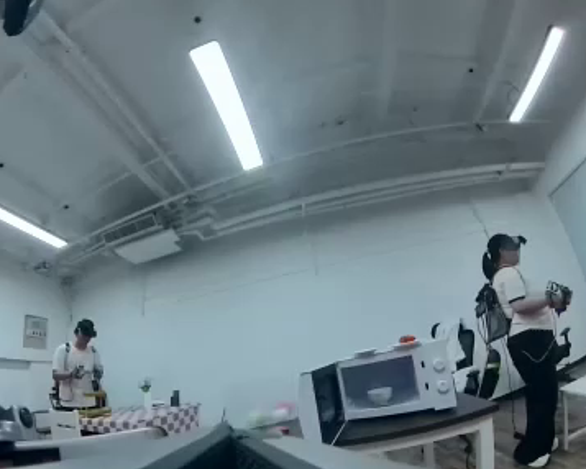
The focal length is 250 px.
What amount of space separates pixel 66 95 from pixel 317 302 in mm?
3472

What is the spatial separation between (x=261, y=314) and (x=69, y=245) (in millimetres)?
2731

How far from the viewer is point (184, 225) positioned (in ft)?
9.918

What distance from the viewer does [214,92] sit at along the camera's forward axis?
168.1 cm

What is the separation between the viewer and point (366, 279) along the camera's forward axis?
3034 mm

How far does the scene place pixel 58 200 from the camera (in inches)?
96.62

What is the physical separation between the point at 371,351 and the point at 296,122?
2877 millimetres

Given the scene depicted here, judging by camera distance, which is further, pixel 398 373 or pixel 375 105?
pixel 375 105

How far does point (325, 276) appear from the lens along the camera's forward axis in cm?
309.6

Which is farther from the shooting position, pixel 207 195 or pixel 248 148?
pixel 207 195

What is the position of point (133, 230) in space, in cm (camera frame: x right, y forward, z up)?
(-196.5, 274.9, 14.2)

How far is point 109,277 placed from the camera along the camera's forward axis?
3.422 metres

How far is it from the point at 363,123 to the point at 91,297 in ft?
16.433

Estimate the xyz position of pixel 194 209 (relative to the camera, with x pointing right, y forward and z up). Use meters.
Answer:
(-1.250, 3.106, 0.370)

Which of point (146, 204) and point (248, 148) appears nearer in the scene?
point (248, 148)

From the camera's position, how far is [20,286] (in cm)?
238.3

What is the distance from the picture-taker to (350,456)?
6.2 centimetres
